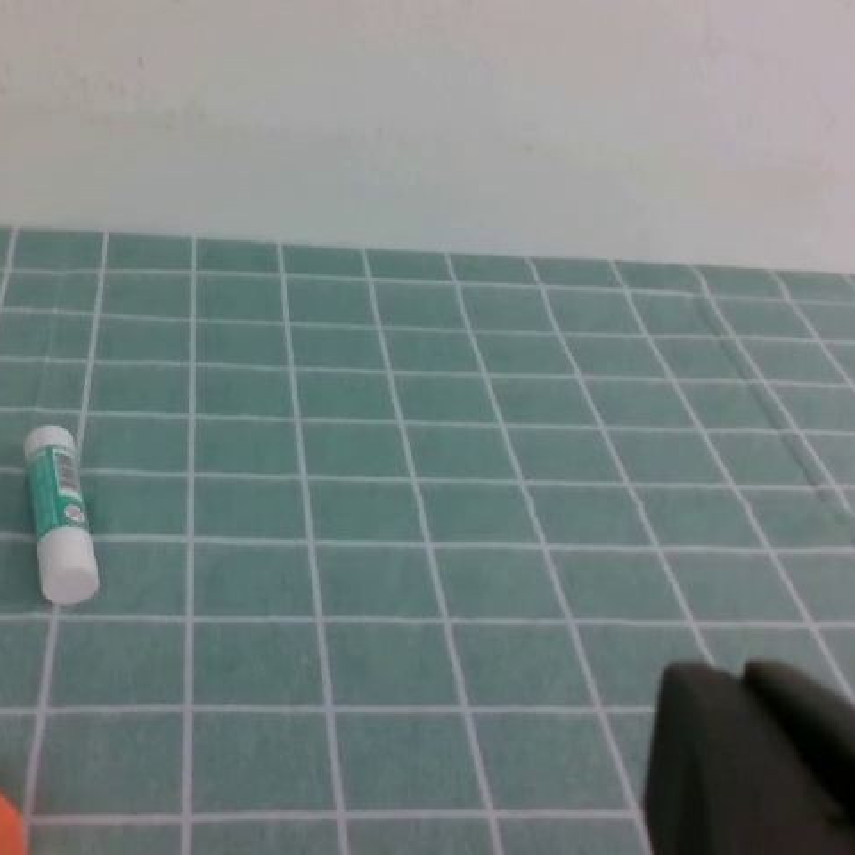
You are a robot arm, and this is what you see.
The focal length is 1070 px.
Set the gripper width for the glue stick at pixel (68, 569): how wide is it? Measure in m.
0.019
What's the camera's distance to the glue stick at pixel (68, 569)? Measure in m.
0.393
